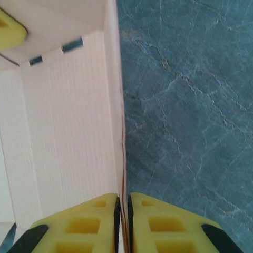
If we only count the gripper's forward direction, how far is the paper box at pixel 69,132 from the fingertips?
6.9 cm
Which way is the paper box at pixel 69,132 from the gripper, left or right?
Left
